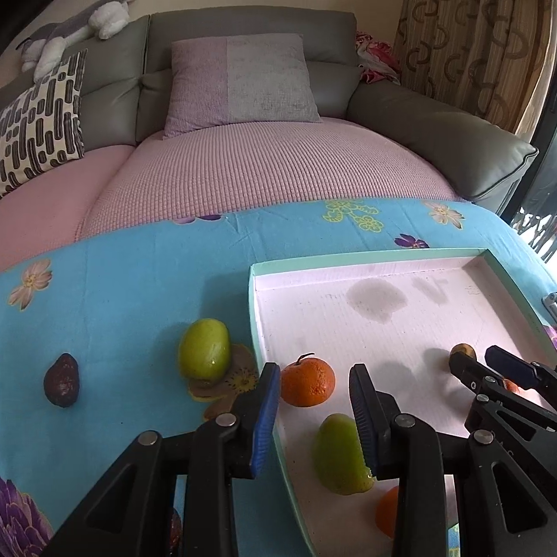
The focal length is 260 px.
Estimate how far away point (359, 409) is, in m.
0.096
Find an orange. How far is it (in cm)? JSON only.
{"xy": [308, 381], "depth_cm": 14.7}
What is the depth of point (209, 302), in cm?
21.8
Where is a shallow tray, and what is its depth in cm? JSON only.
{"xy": [265, 269], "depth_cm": 21.5}
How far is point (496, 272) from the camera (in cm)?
27.2
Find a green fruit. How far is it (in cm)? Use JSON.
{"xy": [203, 349], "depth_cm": 16.2}
